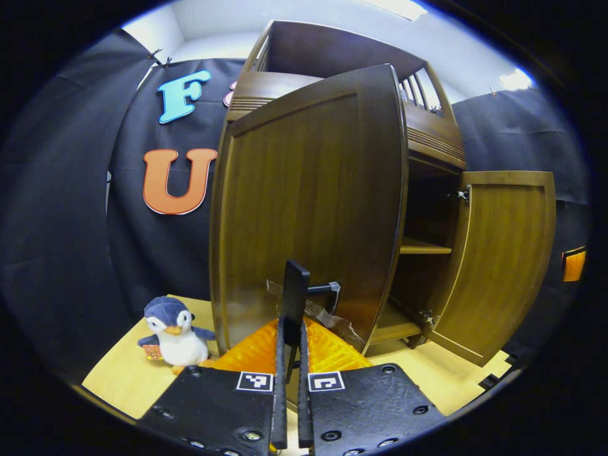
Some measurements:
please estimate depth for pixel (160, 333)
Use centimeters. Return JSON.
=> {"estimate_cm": 27.4}
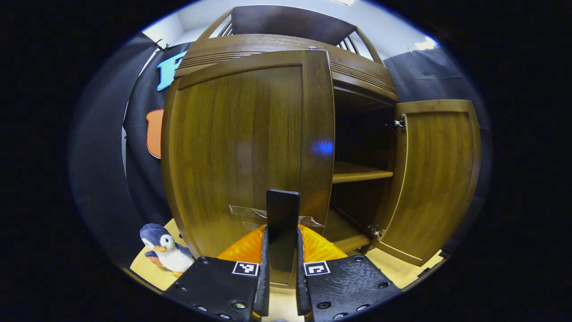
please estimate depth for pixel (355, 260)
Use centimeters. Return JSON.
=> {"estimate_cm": 5.8}
